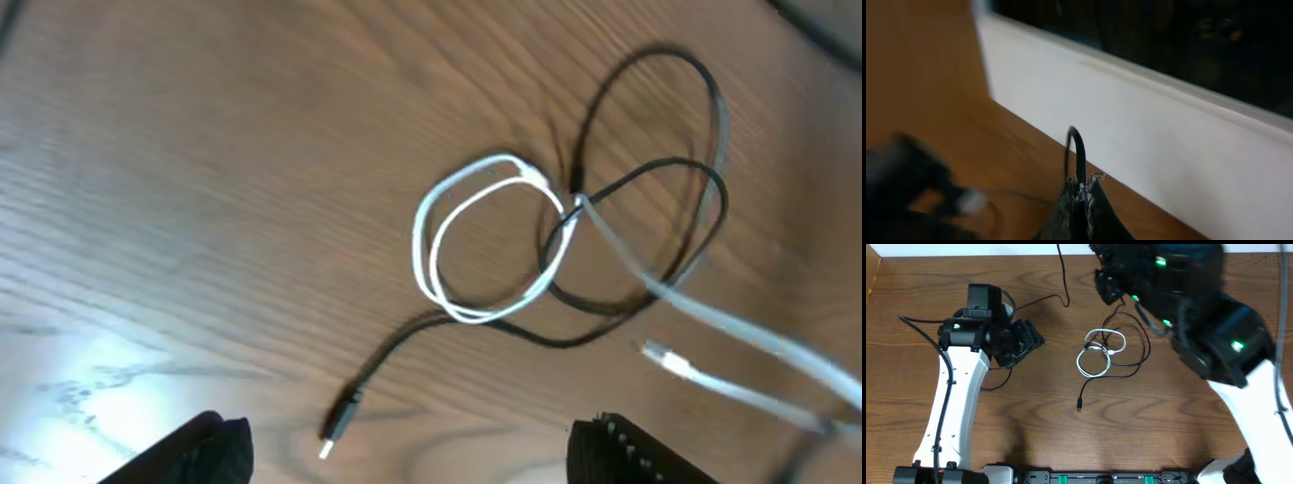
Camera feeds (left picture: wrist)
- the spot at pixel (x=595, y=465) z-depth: 93 millimeters.
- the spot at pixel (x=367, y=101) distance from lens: 281 millimeters.
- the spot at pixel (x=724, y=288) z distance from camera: 476 millimeters.
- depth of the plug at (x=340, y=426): 328 millimeters.
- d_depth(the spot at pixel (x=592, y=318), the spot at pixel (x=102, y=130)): 179 millimeters.
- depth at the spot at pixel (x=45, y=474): 258 millimeters.
